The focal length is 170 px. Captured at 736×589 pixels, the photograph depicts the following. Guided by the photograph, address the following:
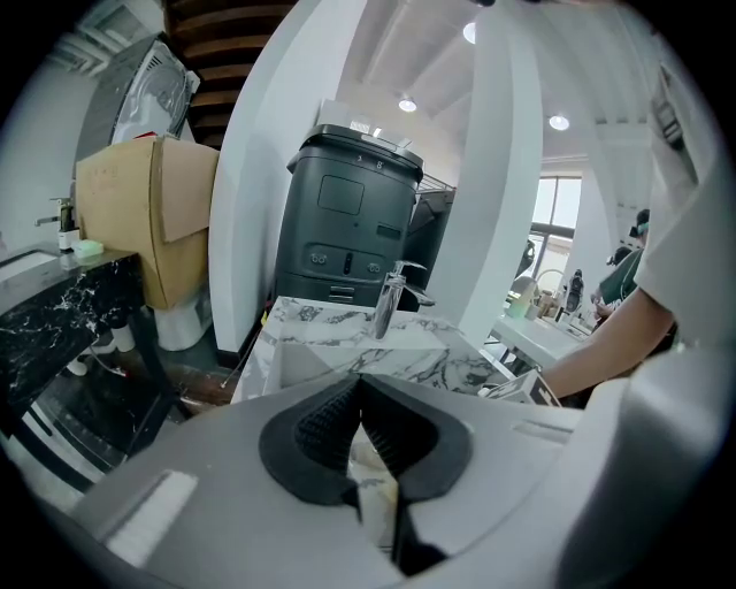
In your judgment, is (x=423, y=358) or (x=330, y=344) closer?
(x=330, y=344)

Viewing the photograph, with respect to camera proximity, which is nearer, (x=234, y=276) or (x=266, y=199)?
(x=234, y=276)

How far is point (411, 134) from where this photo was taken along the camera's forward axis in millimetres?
3915

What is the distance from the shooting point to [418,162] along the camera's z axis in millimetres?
565

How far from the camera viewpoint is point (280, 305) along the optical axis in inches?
12.84

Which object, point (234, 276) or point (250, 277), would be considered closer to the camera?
point (234, 276)

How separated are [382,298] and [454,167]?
6355 millimetres

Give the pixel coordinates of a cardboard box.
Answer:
(143, 212)

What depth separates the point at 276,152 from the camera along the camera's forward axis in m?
0.637

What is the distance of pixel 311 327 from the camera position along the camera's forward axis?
0.357 m

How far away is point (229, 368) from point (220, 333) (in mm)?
190

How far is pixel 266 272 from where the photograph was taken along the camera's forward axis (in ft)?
3.044

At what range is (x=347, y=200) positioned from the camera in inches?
23.58

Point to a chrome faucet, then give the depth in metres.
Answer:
[389, 303], 0.343 metres

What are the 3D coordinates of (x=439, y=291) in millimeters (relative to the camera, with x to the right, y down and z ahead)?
(299, -2, 657)

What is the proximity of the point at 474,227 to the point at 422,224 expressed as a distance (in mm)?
513

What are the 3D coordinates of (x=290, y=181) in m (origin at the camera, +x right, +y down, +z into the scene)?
(-0.508, -0.761, 1.018)

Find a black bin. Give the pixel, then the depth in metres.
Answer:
[344, 219], 0.622 metres

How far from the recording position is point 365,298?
0.766 metres

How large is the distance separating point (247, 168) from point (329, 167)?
0.285m
